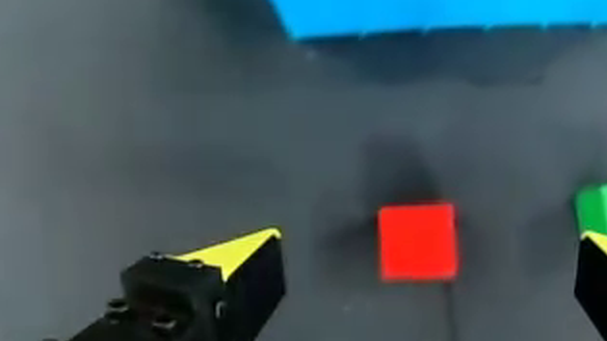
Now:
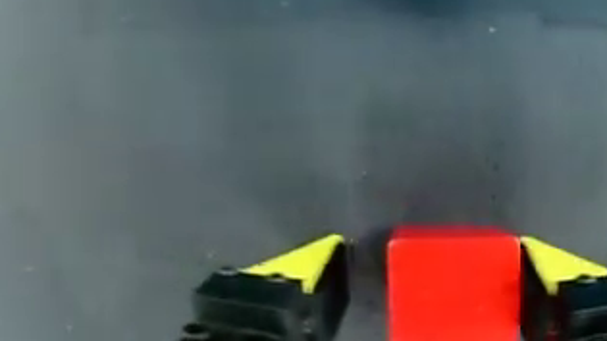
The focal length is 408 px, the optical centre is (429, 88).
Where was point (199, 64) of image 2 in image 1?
[255, 117]
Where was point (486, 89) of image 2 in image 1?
[435, 127]
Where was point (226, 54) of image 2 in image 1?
[273, 110]
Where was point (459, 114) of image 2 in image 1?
[419, 142]
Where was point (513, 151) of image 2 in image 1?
[453, 163]
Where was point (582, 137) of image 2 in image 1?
[498, 153]
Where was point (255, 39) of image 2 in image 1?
[291, 101]
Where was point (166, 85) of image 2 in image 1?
[232, 131]
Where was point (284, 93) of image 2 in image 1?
[312, 134]
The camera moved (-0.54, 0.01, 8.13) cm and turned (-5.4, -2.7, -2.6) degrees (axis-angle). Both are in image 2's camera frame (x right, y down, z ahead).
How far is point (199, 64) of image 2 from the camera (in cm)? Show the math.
Same point in image 1: (255, 117)
Lens distortion: too large to triangulate
Depth by eye ~ 11.7 cm
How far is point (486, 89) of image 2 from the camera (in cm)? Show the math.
Same point in image 1: (435, 127)
Lens distortion: small
With the camera's turn undone = (435, 127) rotated by (5.4, 2.7, 2.6) degrees = (453, 89)
Shift in x = 453 - 486 = -33 px
Pixels from centre = 453 - 429 = 24 px
Depth = (focal length * move right - pixels from centre * move ahead) / shift = (408 * (-0.54) - 24 * 8.13) / (-33) = (-220.32 - 195.12) / (-33) = -415.44 / (-33) = 12.6 cm
